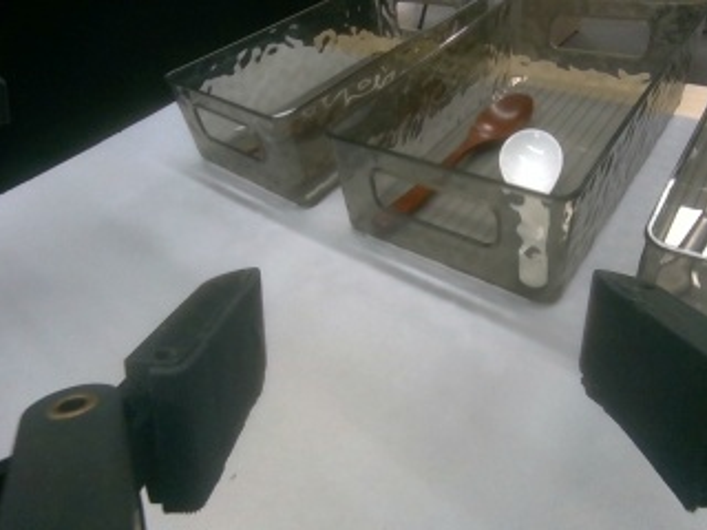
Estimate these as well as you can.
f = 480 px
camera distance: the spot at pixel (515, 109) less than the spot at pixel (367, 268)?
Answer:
nope
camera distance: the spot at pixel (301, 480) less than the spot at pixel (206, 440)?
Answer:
nope
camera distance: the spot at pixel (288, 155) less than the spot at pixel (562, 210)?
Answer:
nope
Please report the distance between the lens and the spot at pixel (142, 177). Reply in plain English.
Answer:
About 44.7 cm from the camera.
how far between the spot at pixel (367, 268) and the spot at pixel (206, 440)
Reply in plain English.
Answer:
~24.5 cm
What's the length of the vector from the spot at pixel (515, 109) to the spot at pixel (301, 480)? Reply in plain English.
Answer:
My estimate is 30.6 cm.
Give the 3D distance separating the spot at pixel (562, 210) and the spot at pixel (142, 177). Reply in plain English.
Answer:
Close to 37.3 cm.
